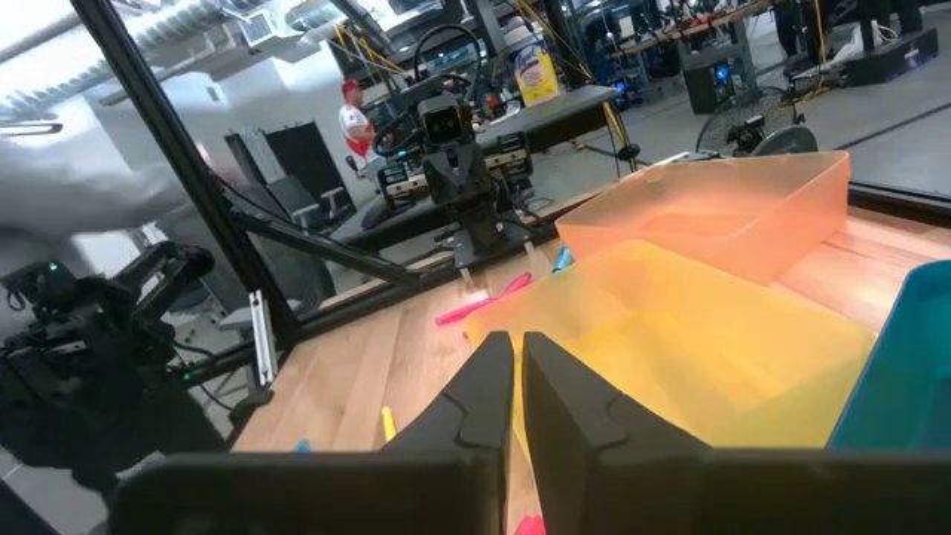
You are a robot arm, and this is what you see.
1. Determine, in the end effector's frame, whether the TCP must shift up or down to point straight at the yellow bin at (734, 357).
down
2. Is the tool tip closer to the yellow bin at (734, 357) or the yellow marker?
yellow bin
